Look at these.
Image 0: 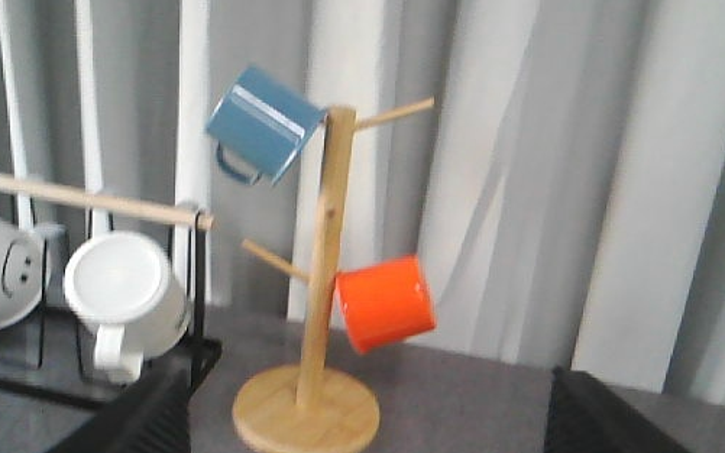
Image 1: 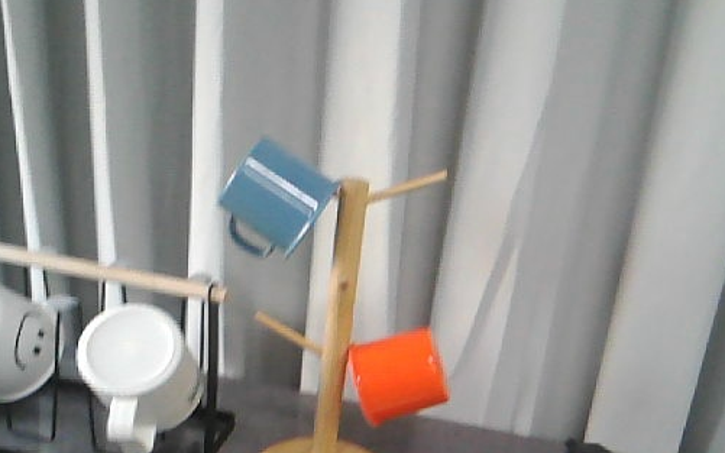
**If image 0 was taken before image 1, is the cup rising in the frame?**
no

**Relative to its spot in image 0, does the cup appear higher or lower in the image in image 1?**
lower

